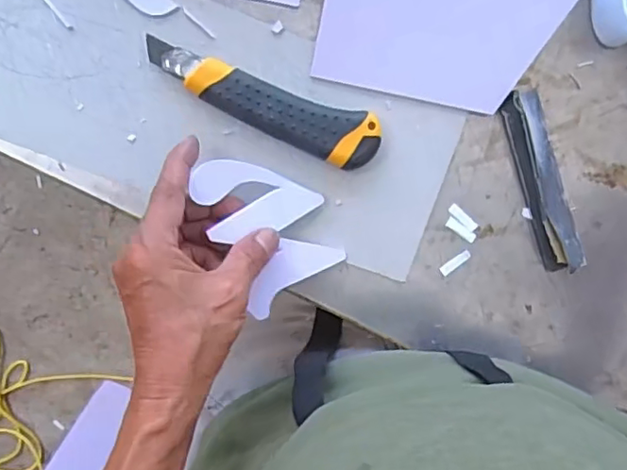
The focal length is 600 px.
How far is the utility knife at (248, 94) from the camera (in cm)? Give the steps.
Edges: (150, 59), (381, 141)
Real size across the view ≈ 16.8 cm
Size in the image = sqrt((381 - 150)^2 + (141 - 59)^2) = 245 px
Distance from the camera = focal length * real size / size in the image = 600 * 16.8 / 245 = 41.1 cm
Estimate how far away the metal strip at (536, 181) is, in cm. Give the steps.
Edges: (515, 89), (567, 268)
Real size across the view ≈ 13.6 cm
Size in the image = sqrt((567 - 515)^2 + (268 - 89)^2) = 186 px
Distance from the camera = focal length * real size / size in the image = 600 * 13.6 / 186 = 43.9 cm
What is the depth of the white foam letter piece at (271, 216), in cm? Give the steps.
Edges: (192, 170), (270, 312)
Real size across the view ≈ 11.0 cm
Size in the image = sqrt((270 - 192)^2 + (312 - 170)^2) = 162 px
Distance from the camera = focal length * real size / size in the image = 600 * 11.0 / 162 = 40.7 cm
